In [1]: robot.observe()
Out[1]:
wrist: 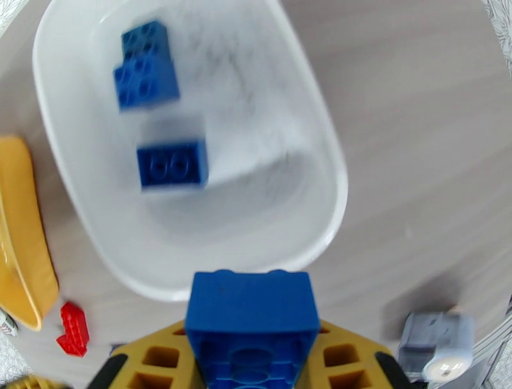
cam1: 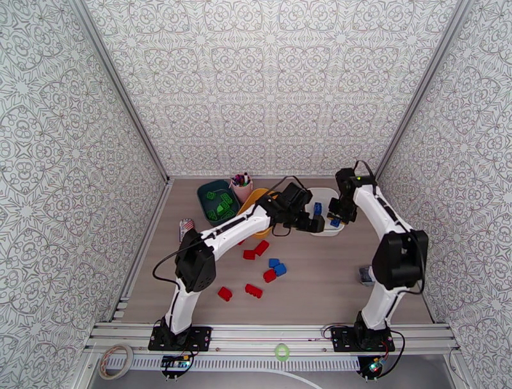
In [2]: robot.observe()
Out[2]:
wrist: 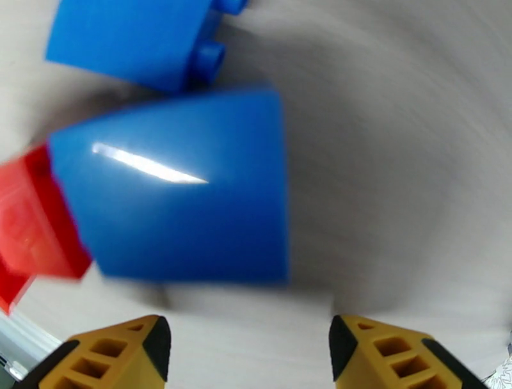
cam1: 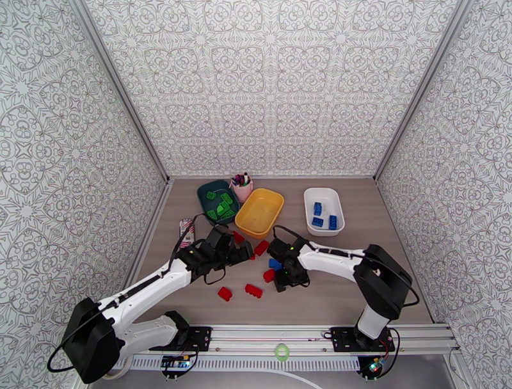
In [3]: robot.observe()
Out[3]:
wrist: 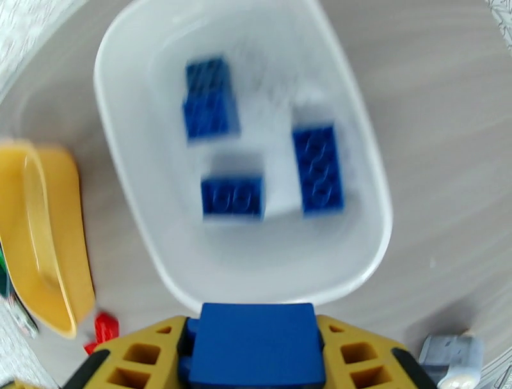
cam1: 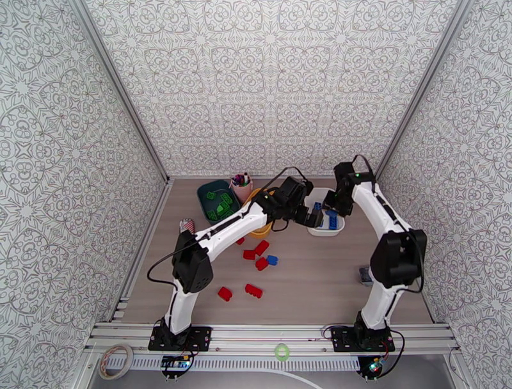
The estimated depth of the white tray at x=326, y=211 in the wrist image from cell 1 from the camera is 14.1 centimeters.
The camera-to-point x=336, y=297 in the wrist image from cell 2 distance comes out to 9.0 centimeters.
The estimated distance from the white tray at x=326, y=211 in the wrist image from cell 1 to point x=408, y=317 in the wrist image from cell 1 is 19.3 centimeters.
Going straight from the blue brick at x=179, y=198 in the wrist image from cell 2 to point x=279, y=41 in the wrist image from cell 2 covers 4.2 centimeters.
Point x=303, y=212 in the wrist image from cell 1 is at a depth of 20.2 centimeters.
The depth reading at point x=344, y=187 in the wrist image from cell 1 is 12.9 centimeters.
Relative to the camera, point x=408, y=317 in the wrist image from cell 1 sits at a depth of 22.7 centimeters.
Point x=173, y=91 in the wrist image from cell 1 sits 17.0 centimeters from the camera.
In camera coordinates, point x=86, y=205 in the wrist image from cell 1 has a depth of 15.0 centimeters.
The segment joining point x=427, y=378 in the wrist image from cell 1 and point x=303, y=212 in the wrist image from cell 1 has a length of 21.5 centimeters.
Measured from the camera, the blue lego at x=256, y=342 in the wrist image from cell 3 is 6.9 centimeters away.
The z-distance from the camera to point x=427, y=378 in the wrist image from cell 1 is 16.8 centimeters.
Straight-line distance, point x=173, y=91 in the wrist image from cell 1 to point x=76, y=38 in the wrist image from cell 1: 10.9 centimeters.
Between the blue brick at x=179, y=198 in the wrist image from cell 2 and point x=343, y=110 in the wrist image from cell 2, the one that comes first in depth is the blue brick at x=179, y=198 in the wrist image from cell 2.
